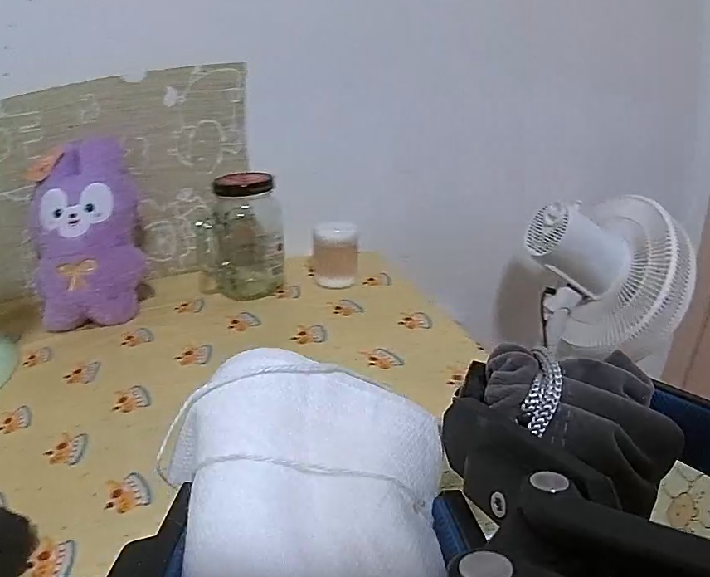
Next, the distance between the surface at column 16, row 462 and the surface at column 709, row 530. Approximately 19.3 in.
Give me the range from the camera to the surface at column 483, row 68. Approximately 28.3 in.
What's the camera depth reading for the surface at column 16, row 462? Approximately 12.9 in.
